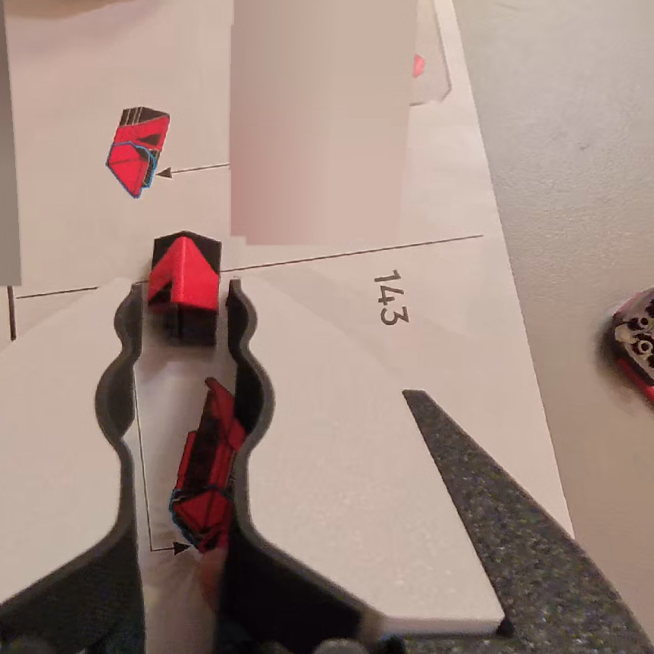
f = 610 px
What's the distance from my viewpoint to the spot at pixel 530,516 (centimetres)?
8.2 centimetres
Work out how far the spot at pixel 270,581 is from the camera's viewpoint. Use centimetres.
7.1 centimetres
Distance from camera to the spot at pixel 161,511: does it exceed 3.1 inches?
yep
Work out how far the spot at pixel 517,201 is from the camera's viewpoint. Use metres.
0.162 metres
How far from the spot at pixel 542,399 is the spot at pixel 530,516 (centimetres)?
7.6 centimetres
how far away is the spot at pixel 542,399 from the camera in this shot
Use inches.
6.1 inches
